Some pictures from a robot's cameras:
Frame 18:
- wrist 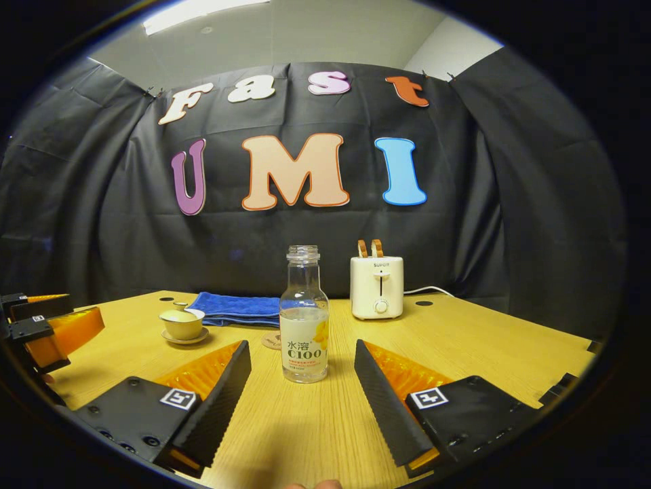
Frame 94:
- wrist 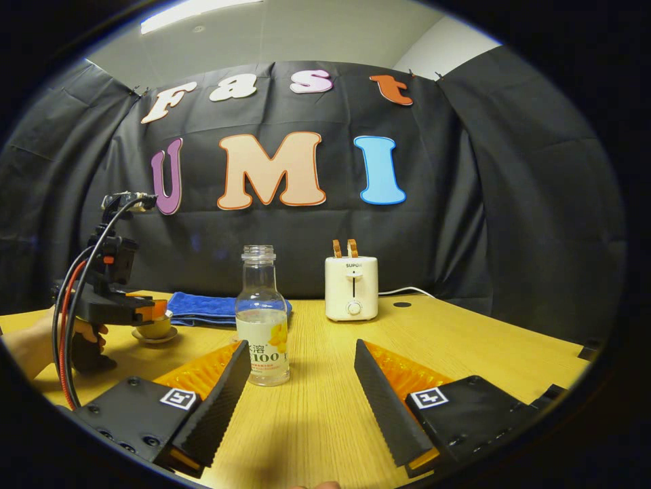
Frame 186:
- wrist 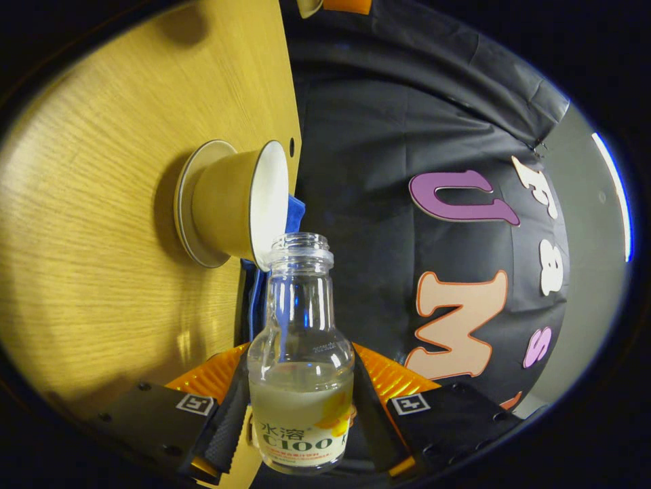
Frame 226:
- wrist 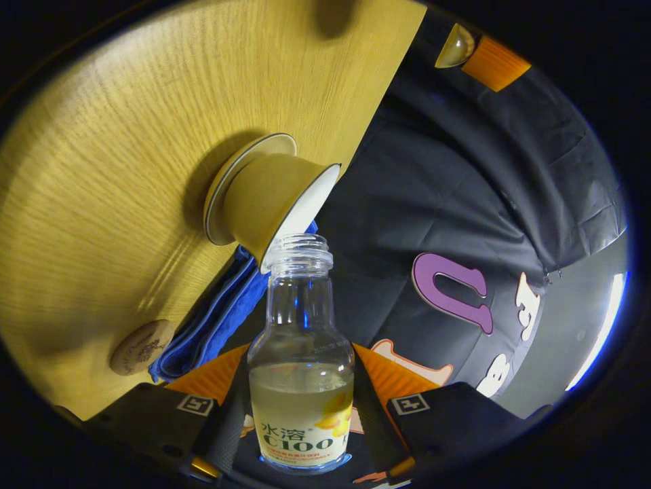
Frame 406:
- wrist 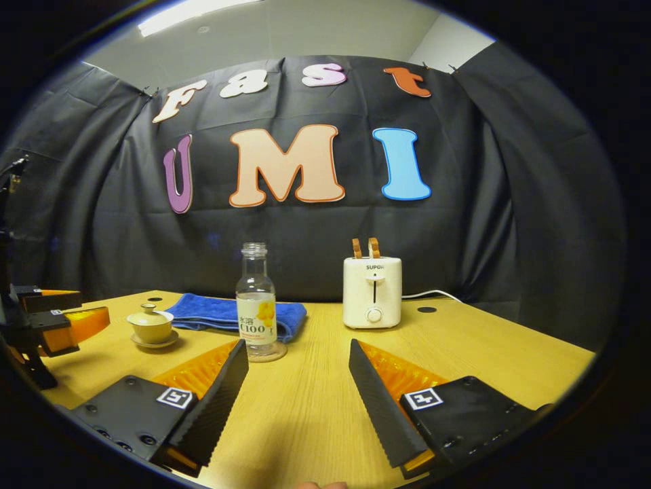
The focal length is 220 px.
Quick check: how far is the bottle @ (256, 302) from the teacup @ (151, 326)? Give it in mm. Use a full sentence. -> The teacup @ (151, 326) lies at a distance from the bottle @ (256, 302) of about 184 millimeters.
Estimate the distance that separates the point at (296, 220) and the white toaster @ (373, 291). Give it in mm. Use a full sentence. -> The straight-line distance between the point at (296, 220) and the white toaster @ (373, 291) is 347 millimeters.
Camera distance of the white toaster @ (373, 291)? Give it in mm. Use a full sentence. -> The camera sees the white toaster @ (373, 291) at a depth of 407 millimeters.
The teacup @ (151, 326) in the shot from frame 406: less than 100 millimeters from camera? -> no
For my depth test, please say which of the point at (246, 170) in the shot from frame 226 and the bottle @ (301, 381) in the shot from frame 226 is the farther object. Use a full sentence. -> For the point at (246, 170) in the shot from frame 226 versus the bottle @ (301, 381) in the shot from frame 226, the deeper object is the point at (246, 170) in the shot from frame 226.
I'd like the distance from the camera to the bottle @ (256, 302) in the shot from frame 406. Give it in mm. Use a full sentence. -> The depth of the bottle @ (256, 302) in the shot from frame 406 is 290 millimeters.
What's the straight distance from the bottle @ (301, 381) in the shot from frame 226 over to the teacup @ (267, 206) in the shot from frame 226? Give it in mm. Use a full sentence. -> The Euclidean distance from the bottle @ (301, 381) in the shot from frame 226 to the teacup @ (267, 206) in the shot from frame 226 measures 97 millimeters.
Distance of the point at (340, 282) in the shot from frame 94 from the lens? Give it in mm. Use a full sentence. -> In camera coordinates, the point at (340, 282) in the shot from frame 94 has a depth of 472 millimeters.
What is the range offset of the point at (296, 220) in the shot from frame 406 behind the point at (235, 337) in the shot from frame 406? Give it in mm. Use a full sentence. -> Relative to the camera, the point at (296, 220) in the shot from frame 406 is deeper than the point at (235, 337) in the shot from frame 406 by 275 millimeters.
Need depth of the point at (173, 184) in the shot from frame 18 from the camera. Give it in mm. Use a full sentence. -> The camera sees the point at (173, 184) in the shot from frame 18 at a depth of 682 millimeters.
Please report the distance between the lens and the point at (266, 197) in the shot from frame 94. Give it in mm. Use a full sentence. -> The point at (266, 197) in the shot from frame 94 lies at roughly 660 millimeters from the camera.
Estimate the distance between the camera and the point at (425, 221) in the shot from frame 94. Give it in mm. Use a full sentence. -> The point at (425, 221) in the shot from frame 94 appears at a camera distance of 691 millimeters.
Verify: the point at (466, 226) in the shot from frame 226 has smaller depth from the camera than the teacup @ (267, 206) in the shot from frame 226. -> no
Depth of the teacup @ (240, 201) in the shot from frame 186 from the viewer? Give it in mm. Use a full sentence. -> The teacup @ (240, 201) in the shot from frame 186 sits 89 millimeters from the camera.
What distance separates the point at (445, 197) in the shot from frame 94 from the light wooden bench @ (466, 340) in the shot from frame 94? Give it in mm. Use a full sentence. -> Measured in 3D, the distance from the point at (445, 197) in the shot from frame 94 to the light wooden bench @ (466, 340) in the shot from frame 94 is 588 millimeters.
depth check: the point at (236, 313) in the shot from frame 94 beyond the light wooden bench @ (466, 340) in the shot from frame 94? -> no
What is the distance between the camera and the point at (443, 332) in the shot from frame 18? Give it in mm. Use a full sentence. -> The point at (443, 332) in the shot from frame 18 lies at roughly 360 millimeters from the camera.
